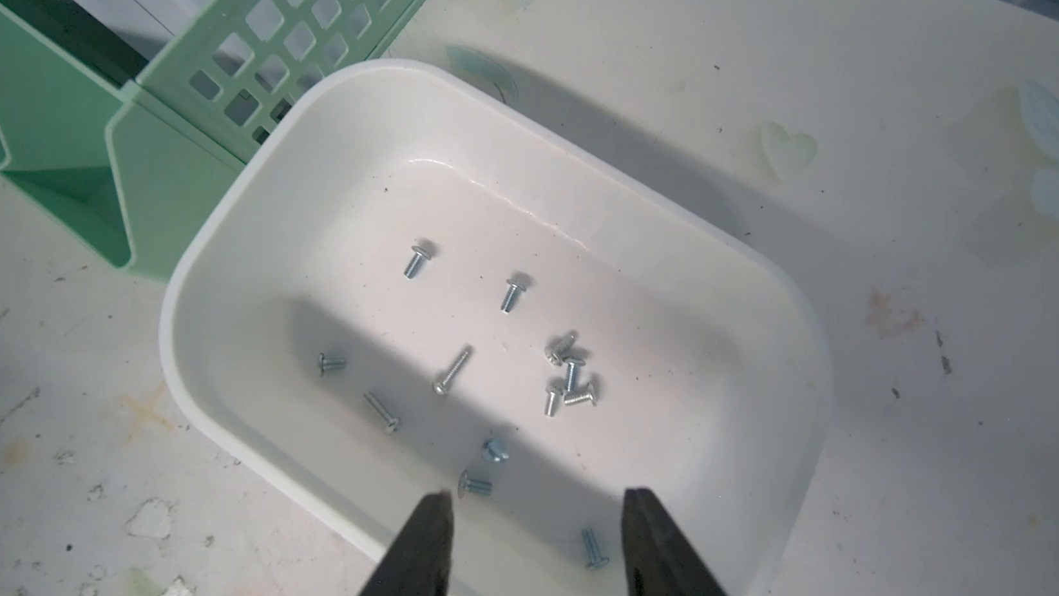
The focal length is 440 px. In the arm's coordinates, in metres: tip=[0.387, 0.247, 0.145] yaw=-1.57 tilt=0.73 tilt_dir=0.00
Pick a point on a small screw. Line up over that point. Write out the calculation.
Small screw: pixel (599, 559)
Going straight down, the gripper lands at: (525, 437)
Gap right in the image ≈ 0.036 m
Gap up in the image ≈ -0.052 m
Image right, in the arm's axes = (cos(yaw), sin(yaw)) = (cos(-1.57), sin(-1.57)) = (0.001, -1.000)
Image up, in the arm's axes = (-sin(yaw), cos(yaw)) = (1.000, 0.001)
Move = gap right × image right + gap up × image up = 0.036 × (0.001, -1.000) + (-0.052) × (1.000, 0.001) = (-0.052, -0.036) m
Target = tip + move = (0.387, 0.247) + (-0.052, -0.036) = (0.335, 0.211) m
Distance to move = √((-0.052)² + (-0.036)²) = 0.063 m
Lined up before the move (within 0.02 m)? 0.063 ≥ 0.02, so no
